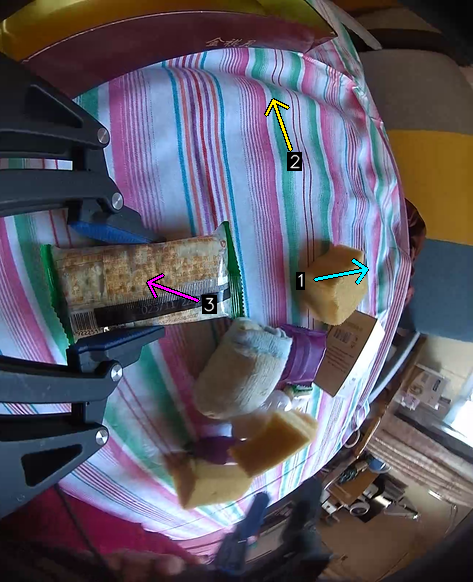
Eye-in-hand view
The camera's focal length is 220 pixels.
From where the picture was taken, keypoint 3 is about 10.3 cm away.
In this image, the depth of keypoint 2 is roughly 12.6 cm.
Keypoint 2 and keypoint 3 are 16.3 cm apart.
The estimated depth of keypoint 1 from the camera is 24.0 cm.
